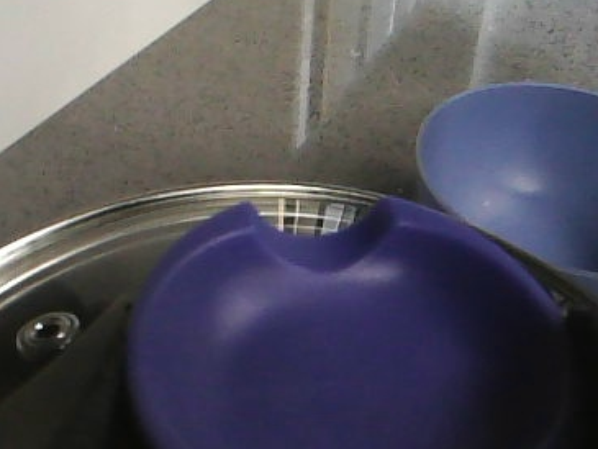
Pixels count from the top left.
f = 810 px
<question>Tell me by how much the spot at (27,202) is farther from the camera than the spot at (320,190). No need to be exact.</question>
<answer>0.23 m</answer>
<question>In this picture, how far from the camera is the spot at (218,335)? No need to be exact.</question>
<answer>0.10 m</answer>
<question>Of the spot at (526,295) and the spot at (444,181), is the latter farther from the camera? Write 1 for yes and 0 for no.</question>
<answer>1</answer>
